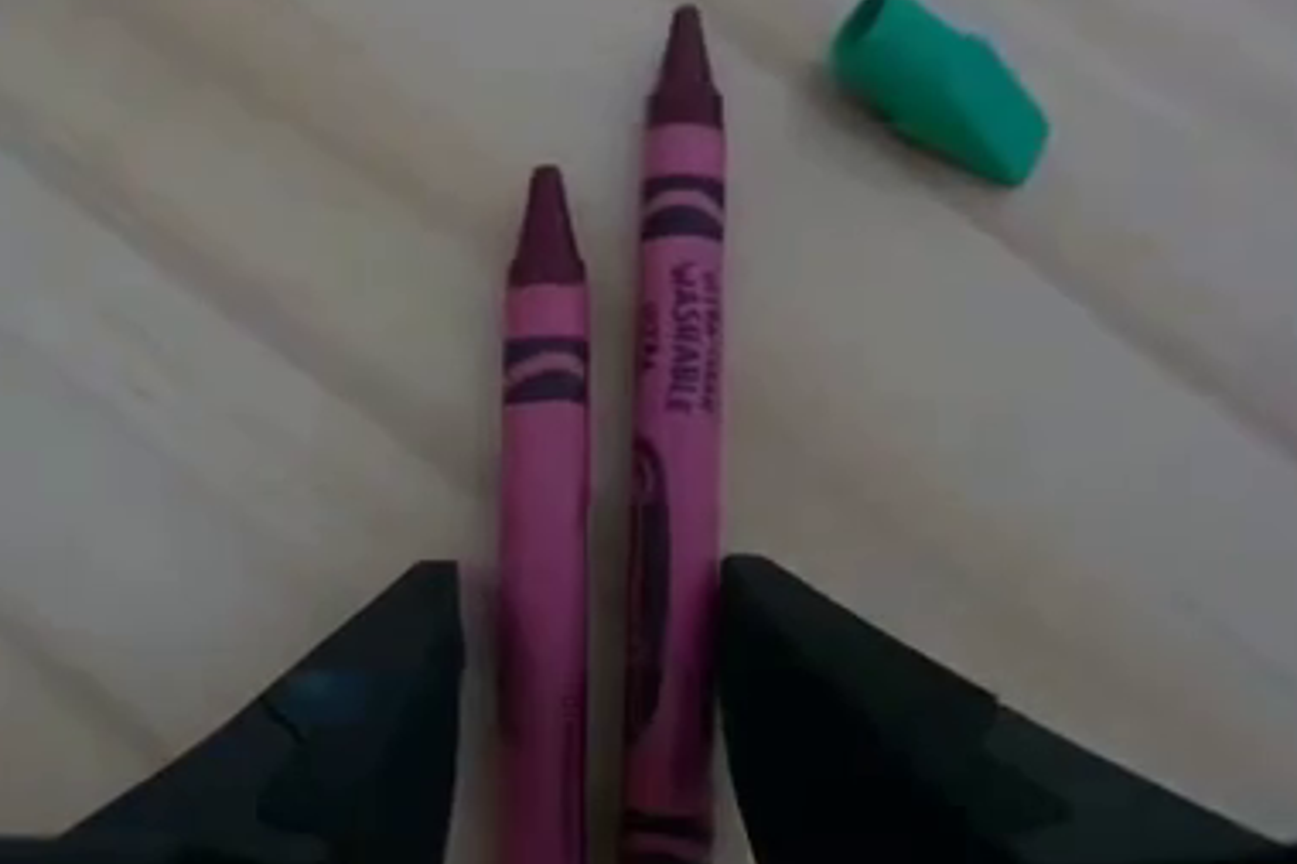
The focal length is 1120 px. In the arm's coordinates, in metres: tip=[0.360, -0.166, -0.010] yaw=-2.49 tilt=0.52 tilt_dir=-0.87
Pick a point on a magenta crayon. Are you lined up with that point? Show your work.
Magenta crayon: at (547, 288)
Going straight down, the gripper lands at: (595, 603)
Gap right in the picture ≈ -0.005 m
Gap up in the picture ≈ 0.028 m
Picture right, in the arm's axes = (cos(yaw), sin(yaw)) = (cos(-2.49), sin(-2.49)) = (-0.795, -0.606)
Picture up, in the arm's axes = (-sin(yaw), cos(yaw)) = (0.606, -0.795)
Move = gap right · picture right + gap up · picture up = -0.005 · (-0.795, -0.606) + 0.028 · (0.606, -0.795) = (0.021, -0.019) m
Goal = tip + move = (0.360, -0.166) + (0.021, -0.019) = (0.381, -0.185) m
Distance to move = √(0.021² + (-0.019)²) = 0.028 m
Lined up (within 0.02 m)? 0.028 ≥ 0.02, so no
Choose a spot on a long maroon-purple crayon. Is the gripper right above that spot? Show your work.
Long maroon-purple crayon: at (684, 155)
Going straight down, the gripper lands at: (595, 603)
Gap right in the picture ≈ 0.008 m
Gap up in the picture ≈ 0.040 m
Picture right, in the arm's axes = (cos(yaw), sin(yaw)) = (cos(-2.49), sin(-2.49)) = (-0.795, -0.606)
Picture up, in the arm's axes = (-sin(yaw), cos(yaw)) = (0.606, -0.795)
Move = gap right · picture right + gap up · picture up = 0.008 · (-0.795, -0.606) + 0.040 · (0.606, -0.795) = (0.018, -0.037) m
Goal = tip + move = (0.360, -0.166) + (0.018, -0.037) = (0.378, -0.203) m
Distance to move = √(0.018² + (-0.037)²) = 0.041 m
Lined up (within 0.02 m)? 0.041 ≥ 0.02, so no
